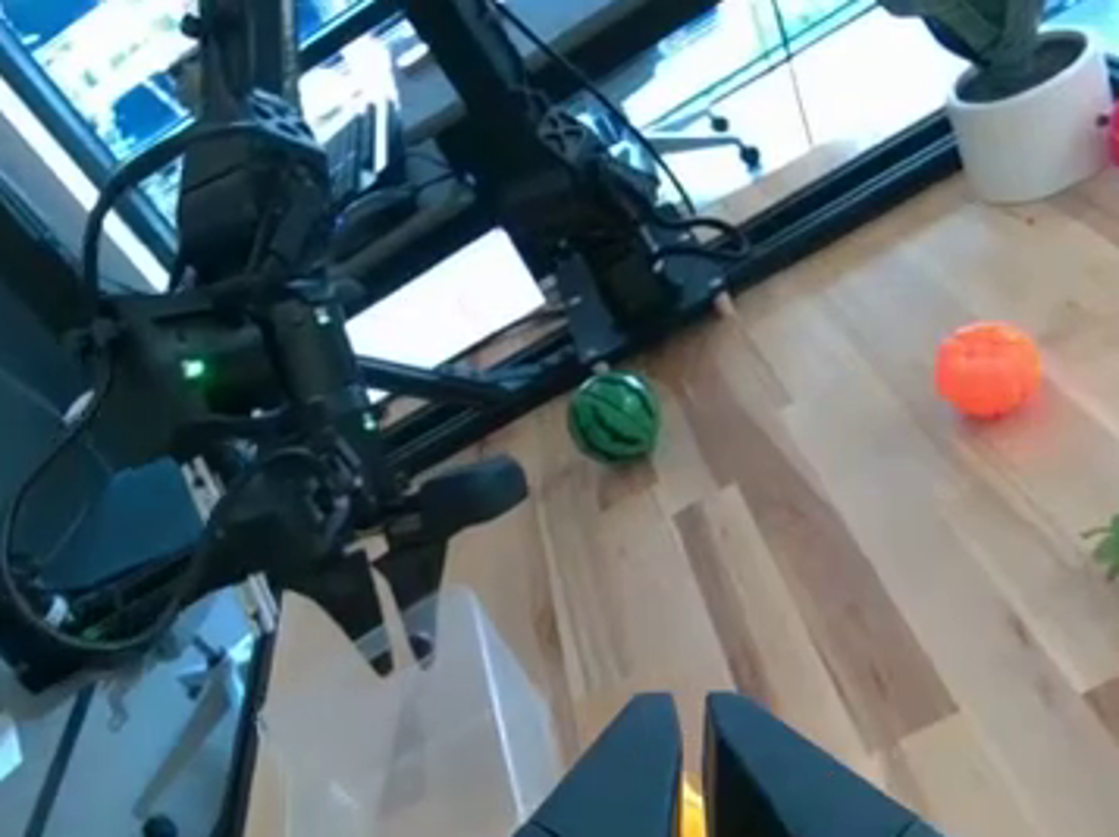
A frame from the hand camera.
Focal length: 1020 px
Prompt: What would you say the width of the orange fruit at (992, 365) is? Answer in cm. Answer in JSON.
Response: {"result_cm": 5}

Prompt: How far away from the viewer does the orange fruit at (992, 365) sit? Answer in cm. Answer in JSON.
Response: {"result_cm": 54}

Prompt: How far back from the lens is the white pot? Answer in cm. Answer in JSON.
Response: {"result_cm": 66}

